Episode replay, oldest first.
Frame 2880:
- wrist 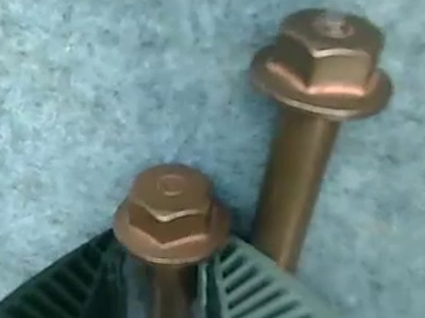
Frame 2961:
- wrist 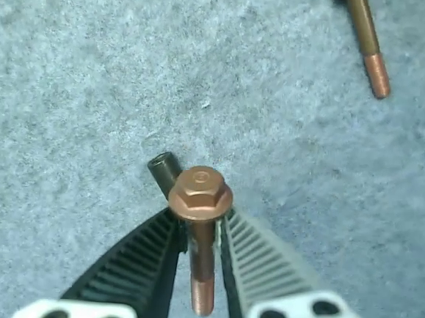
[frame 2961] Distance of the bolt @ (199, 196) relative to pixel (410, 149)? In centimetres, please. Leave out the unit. 17.4
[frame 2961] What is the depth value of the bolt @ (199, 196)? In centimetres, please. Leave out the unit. 10.0
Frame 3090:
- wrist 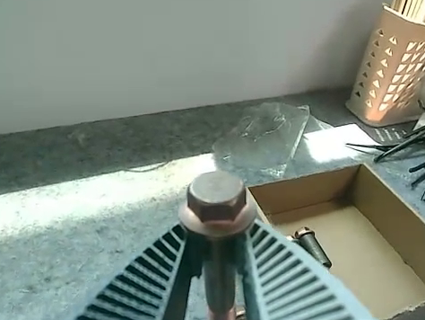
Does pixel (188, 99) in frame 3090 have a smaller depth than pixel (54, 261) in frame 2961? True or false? False
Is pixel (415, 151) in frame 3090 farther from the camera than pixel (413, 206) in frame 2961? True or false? True
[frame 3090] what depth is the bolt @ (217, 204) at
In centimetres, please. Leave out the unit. 10.9
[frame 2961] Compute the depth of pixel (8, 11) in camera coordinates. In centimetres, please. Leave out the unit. 19.4
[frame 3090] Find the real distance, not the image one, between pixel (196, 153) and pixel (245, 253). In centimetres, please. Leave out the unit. 38.9
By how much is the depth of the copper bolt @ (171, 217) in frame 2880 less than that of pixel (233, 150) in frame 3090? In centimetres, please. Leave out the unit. 41.0
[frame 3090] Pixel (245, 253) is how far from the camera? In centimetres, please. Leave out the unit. 10.7
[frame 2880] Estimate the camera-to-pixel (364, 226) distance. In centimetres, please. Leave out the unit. 11.7
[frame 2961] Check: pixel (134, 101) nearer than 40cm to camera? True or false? True
